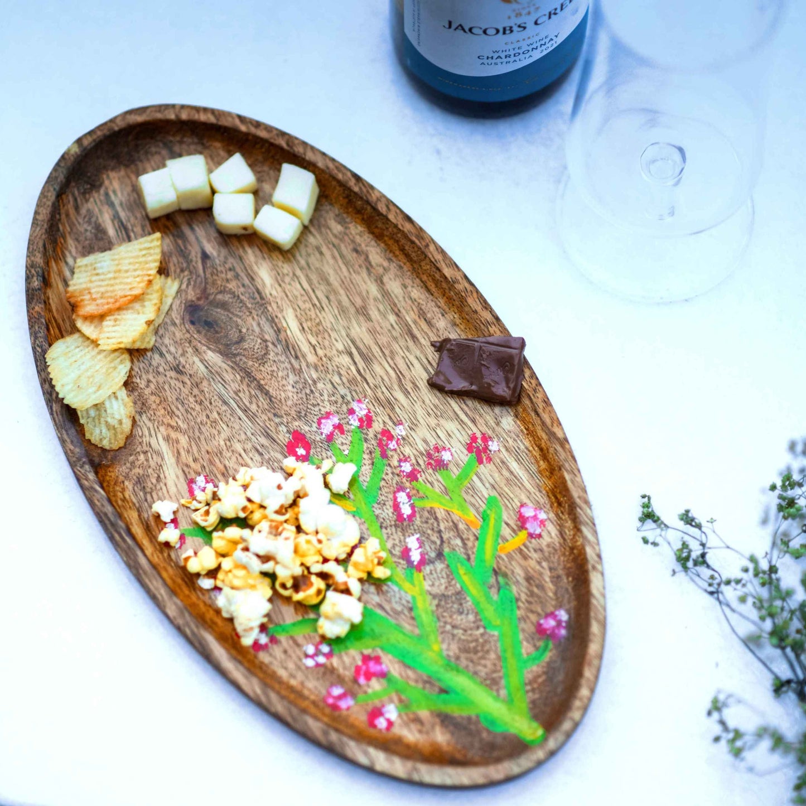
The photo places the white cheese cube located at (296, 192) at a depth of 586mm.
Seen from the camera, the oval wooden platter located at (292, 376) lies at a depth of 574mm.
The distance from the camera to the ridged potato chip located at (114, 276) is 572mm.
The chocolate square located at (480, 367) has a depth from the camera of 562mm.
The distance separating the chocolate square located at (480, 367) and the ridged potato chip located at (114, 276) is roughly 162mm.
